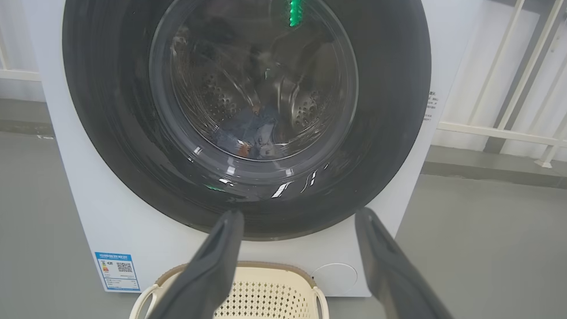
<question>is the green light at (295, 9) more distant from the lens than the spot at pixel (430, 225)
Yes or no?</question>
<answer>no</answer>
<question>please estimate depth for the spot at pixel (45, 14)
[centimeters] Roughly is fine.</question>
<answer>35 centimeters</answer>
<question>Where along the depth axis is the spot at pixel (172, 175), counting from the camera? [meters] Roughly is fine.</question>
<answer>0.43 meters</answer>
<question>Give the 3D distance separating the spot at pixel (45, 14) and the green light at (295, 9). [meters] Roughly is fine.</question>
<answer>0.31 meters</answer>
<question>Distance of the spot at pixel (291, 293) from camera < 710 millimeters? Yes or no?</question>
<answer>yes</answer>
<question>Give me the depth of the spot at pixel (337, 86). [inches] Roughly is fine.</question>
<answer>16 inches</answer>
